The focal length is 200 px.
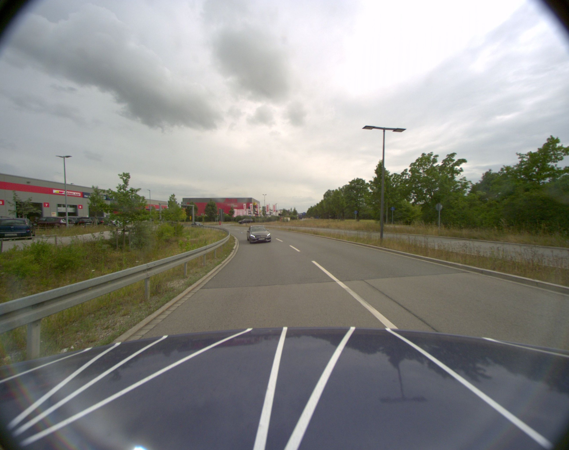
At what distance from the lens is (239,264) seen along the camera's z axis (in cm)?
896

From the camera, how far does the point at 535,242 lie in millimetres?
10040

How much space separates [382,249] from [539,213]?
11409mm

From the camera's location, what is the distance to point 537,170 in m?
16.4

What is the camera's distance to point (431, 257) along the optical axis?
25.0 feet

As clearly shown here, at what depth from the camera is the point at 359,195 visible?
51370 millimetres

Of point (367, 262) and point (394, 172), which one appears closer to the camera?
point (367, 262)

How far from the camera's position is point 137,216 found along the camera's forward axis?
1643cm

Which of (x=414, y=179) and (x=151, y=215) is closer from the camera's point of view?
(x=151, y=215)

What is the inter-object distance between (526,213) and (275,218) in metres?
65.3

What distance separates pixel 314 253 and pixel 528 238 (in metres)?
11.1

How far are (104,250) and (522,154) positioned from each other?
32.4 m

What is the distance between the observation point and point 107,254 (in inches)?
517

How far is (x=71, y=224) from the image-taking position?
74.4 feet

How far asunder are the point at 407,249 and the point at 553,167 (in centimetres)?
1803

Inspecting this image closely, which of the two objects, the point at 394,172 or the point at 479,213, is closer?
the point at 479,213

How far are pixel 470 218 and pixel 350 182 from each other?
3559 cm

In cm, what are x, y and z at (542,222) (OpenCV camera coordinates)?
(1595, -28, 1239)

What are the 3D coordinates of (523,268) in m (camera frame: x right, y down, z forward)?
(5.91, 1.03, 4.96)

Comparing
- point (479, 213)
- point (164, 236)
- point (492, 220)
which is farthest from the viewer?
point (164, 236)

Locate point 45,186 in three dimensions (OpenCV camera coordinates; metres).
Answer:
(-36.80, -6.27, 30.67)

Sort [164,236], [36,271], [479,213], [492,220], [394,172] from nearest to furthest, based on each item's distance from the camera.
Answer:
[36,271] < [492,220] < [479,213] < [164,236] < [394,172]

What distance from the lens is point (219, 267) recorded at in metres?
8.46
